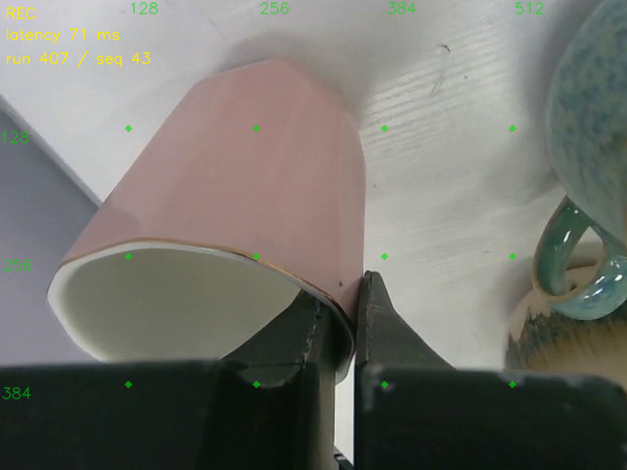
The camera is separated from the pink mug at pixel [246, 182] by 11 cm.
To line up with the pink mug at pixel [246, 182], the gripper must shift left.
